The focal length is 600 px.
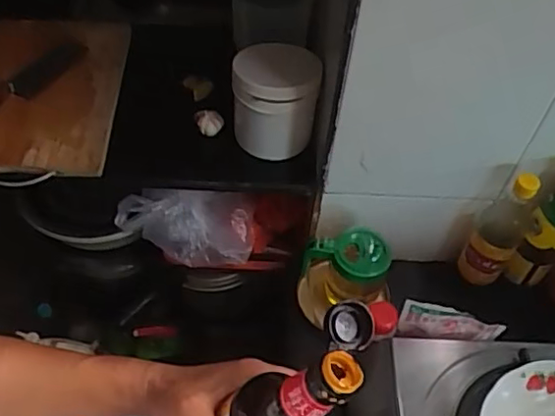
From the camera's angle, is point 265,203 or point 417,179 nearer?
point 417,179

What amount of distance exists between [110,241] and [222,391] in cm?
68.5

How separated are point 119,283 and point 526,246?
2.645ft

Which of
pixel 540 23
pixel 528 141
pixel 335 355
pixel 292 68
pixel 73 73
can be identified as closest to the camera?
pixel 335 355

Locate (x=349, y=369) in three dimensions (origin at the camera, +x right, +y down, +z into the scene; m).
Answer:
(0.045, 0.101, 0.376)

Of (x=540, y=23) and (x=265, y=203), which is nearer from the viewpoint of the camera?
(x=540, y=23)

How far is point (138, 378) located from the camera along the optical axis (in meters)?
0.471

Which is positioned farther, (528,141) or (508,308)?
(508,308)

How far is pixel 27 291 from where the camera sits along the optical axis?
1.418 meters

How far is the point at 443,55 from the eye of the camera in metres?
0.755

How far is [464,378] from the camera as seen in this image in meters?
0.786

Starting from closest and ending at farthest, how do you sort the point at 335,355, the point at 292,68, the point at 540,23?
the point at 335,355 < the point at 540,23 < the point at 292,68

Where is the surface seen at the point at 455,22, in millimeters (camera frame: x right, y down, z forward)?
(205, -215, 699)

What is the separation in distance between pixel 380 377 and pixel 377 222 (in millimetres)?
253

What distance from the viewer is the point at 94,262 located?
1283 mm

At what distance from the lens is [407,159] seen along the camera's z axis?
0.866 meters

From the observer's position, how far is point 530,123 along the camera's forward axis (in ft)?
2.617

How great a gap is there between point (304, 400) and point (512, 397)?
467mm

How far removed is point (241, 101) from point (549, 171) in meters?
0.441

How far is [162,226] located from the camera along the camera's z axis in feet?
3.329

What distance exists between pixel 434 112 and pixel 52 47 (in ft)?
2.331

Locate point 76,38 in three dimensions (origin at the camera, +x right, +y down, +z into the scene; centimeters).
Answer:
(-36.6, -30.8, 109.0)

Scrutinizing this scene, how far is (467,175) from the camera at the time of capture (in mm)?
868
